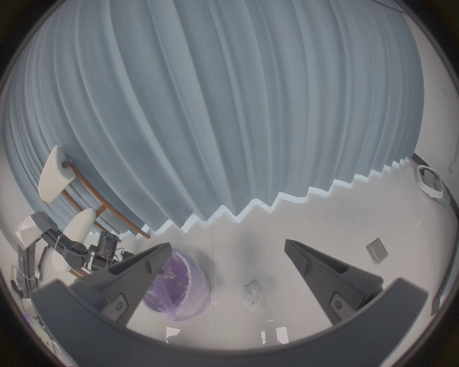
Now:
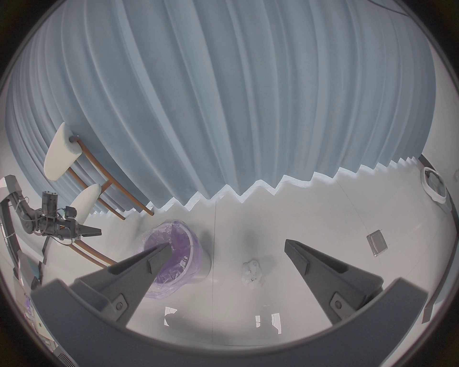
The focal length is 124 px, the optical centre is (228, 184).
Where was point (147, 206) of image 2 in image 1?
[142, 229]
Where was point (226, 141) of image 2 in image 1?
[219, 165]
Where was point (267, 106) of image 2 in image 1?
[258, 128]
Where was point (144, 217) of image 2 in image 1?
[141, 240]
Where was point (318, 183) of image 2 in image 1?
[313, 198]
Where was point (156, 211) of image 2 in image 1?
[152, 233]
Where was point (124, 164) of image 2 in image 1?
[118, 188]
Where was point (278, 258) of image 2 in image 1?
[278, 278]
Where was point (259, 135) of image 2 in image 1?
[252, 155]
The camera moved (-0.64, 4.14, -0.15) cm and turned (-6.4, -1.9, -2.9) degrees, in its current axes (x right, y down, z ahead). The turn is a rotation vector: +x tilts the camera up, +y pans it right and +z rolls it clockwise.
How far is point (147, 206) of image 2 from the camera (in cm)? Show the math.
Match in image 1: (142, 229)
Lens distortion: too large to triangulate
Depth ≈ 85.9 cm
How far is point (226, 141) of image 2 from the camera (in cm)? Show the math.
Match in image 1: (219, 165)
Lens distortion: small
With the camera's turn undone = (219, 165) rotated by (6.4, 1.9, 2.9) degrees = (224, 150)
Shift in y = 150 - 141 = 9 px, too small to triangulate
Depth ≈ 48.1 cm
